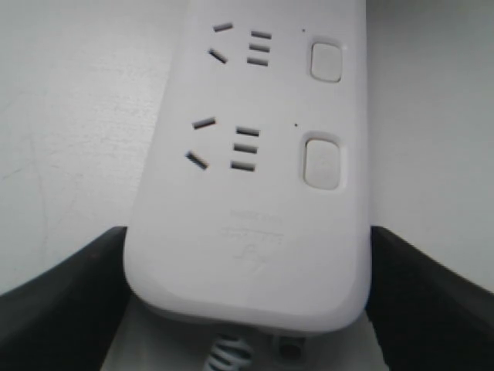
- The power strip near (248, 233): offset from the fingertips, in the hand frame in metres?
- 0.001 metres left, 0.016 metres up, 0.006 metres back.
